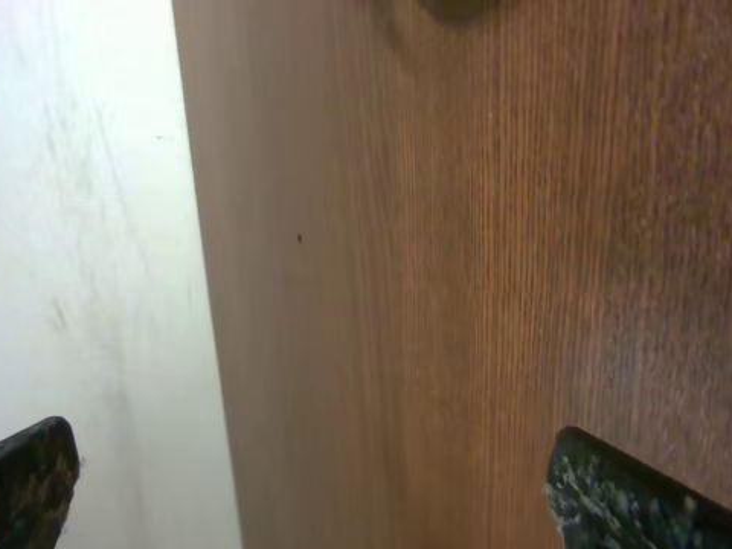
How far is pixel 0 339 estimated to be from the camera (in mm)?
500

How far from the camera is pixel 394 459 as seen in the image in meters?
0.252

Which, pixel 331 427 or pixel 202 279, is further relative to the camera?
pixel 202 279

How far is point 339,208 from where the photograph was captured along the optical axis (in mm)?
258

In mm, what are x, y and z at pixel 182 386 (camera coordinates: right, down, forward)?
(-235, 143, 613)

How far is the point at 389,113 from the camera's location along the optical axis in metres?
0.206

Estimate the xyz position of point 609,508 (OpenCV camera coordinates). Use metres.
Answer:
(0.039, 0.038, 0.083)

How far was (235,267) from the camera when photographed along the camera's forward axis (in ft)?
1.534

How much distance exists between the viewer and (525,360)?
0.539ft

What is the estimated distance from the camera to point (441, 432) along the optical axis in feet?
0.694

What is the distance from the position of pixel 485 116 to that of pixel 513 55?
0.019 metres

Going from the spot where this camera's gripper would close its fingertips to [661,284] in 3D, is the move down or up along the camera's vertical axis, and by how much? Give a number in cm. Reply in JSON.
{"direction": "up", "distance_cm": 3.2}

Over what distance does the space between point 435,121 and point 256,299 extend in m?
0.279

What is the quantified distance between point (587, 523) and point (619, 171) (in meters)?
0.081

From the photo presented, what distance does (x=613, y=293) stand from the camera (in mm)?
133

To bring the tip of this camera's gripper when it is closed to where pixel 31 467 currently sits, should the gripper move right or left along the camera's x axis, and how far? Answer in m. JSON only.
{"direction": "left", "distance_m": 0.044}

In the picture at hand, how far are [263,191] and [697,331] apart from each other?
0.964 ft

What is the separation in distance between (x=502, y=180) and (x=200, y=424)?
588mm

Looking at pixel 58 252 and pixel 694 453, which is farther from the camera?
pixel 58 252

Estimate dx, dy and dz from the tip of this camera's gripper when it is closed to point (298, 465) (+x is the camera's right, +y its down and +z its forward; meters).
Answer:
(-0.046, 0.120, 0.300)

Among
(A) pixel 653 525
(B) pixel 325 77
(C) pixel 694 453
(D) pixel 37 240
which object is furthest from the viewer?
(D) pixel 37 240

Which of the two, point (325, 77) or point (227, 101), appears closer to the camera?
point (325, 77)

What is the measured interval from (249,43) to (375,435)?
26.8cm

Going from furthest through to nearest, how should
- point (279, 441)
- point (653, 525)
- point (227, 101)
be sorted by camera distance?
1. point (279, 441)
2. point (227, 101)
3. point (653, 525)

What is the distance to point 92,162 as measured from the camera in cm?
51.5

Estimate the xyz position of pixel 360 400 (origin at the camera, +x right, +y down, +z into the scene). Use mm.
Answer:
(-4, 70, 274)

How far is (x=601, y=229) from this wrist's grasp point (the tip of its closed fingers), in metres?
0.092
